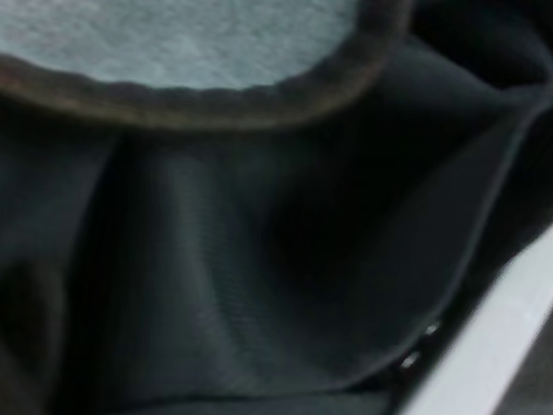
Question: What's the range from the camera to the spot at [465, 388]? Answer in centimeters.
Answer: 12.4 cm

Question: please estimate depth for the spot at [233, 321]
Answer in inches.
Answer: 4.7 in

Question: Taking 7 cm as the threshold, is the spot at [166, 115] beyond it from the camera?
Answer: yes

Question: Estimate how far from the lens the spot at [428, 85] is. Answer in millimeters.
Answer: 156 mm

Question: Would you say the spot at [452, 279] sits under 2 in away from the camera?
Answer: no

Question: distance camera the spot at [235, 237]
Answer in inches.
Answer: 5.3 in

